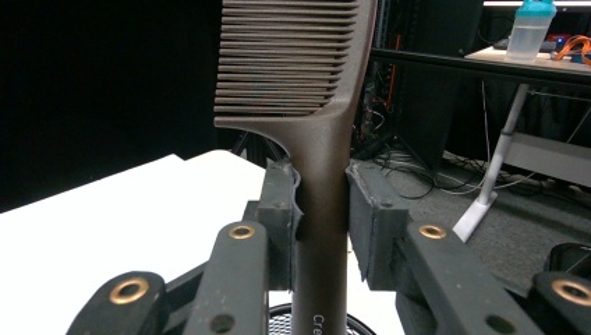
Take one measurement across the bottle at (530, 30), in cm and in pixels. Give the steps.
Actual size ~ 8.4 cm
Edges: (514, 23), (543, 36)
Apparent size = sqrt((543 - 514)**2 + (36 - 23)**2) = 32 px
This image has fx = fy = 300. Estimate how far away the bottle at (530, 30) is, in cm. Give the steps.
Depth = focal length * actual size / apparent size = 300 * 8.4 / 32 = 78.8 cm
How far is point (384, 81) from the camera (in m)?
1.87
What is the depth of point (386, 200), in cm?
7.8
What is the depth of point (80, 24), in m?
0.64
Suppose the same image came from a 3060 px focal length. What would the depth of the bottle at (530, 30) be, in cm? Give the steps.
Depth = focal length * actual size / apparent size = 3060 * 8.4 / 32 = 803.2 cm
